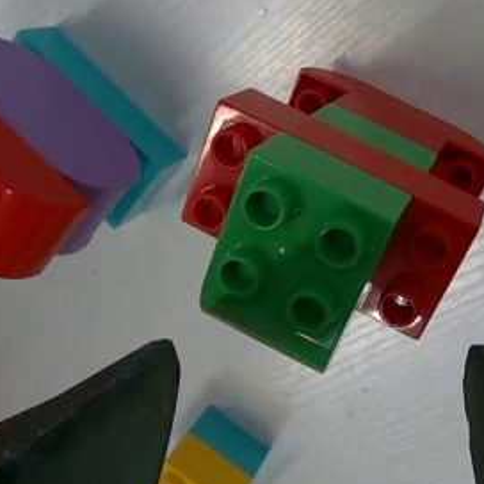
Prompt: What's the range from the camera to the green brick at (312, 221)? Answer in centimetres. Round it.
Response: 14 cm

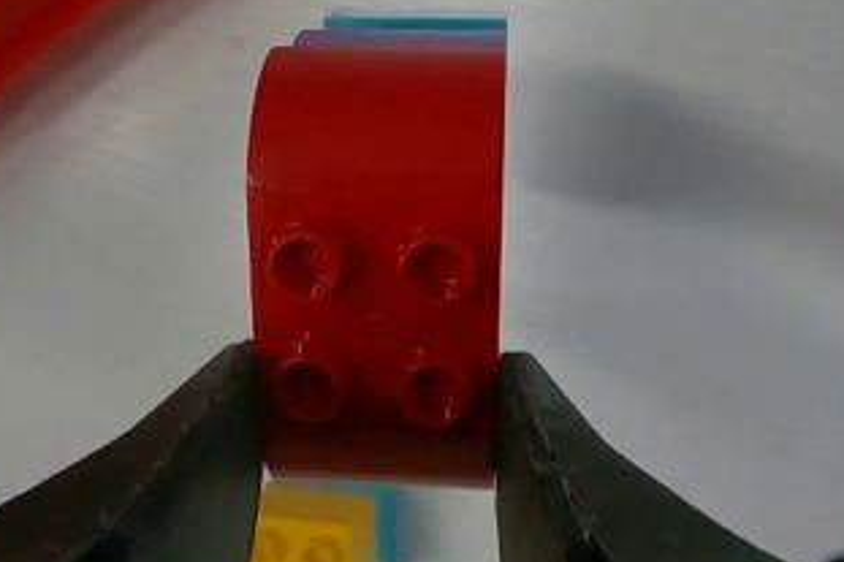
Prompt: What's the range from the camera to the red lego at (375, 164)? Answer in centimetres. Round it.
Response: 13 cm

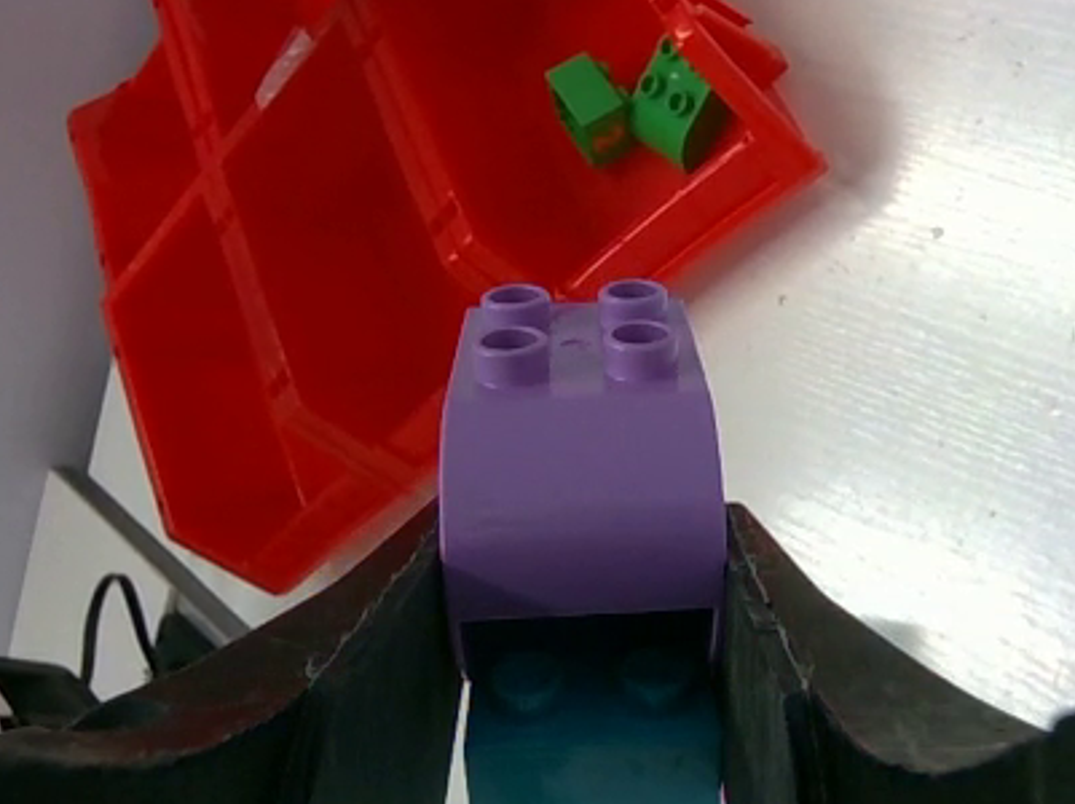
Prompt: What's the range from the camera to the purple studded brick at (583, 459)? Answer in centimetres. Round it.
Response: 12 cm

